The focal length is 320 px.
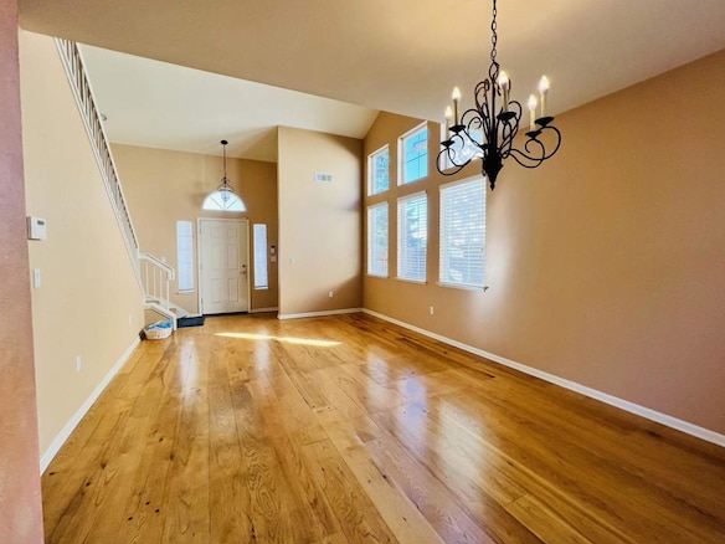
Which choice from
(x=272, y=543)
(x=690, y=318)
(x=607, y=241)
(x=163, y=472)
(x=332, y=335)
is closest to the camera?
(x=272, y=543)

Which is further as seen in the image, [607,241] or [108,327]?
[108,327]

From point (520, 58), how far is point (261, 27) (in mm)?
1840

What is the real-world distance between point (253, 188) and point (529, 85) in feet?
19.6

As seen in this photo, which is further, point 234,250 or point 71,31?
point 234,250

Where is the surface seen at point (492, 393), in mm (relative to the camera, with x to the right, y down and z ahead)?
(1204, 1117, 2942)

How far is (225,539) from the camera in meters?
1.47

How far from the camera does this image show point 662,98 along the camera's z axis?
7.80 feet

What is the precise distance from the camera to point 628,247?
2606mm

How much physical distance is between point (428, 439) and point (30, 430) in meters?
2.06

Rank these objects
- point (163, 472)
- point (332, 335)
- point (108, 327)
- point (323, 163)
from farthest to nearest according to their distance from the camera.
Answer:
point (323, 163)
point (332, 335)
point (108, 327)
point (163, 472)

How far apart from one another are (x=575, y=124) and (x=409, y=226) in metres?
2.82

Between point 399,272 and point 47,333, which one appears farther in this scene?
point 399,272

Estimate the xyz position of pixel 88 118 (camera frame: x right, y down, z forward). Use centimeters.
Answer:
(-261, -146, 306)

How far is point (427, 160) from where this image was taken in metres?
4.88

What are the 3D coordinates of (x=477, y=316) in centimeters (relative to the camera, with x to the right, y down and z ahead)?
(145, 55, 400)

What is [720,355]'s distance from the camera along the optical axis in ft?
7.12

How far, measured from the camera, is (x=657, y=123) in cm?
241

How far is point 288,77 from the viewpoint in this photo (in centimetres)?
265

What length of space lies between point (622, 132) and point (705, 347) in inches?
69.5

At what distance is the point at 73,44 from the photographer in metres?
2.81

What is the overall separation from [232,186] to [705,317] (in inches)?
294

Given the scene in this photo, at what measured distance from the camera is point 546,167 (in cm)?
317
